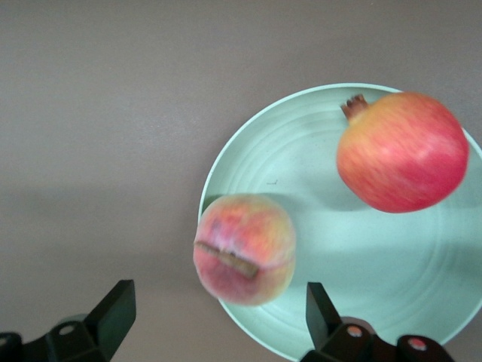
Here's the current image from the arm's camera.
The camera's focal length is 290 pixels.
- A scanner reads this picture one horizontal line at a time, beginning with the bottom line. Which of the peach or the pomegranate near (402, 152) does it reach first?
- The peach
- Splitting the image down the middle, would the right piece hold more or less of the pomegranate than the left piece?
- More
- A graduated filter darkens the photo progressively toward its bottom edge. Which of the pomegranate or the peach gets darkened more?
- The peach
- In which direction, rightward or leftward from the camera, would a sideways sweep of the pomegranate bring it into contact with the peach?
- Leftward
